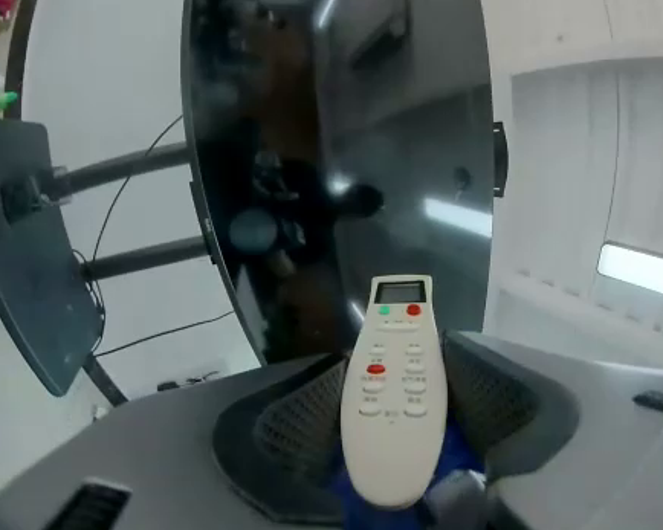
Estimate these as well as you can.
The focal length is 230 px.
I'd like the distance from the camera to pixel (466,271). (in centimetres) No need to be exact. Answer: 61
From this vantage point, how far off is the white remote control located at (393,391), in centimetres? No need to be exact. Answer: 8
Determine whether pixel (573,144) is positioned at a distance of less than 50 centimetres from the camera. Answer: nope
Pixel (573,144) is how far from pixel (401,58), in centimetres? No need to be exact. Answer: 148
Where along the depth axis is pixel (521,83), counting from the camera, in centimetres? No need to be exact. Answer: 93
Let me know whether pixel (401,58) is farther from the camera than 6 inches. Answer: yep
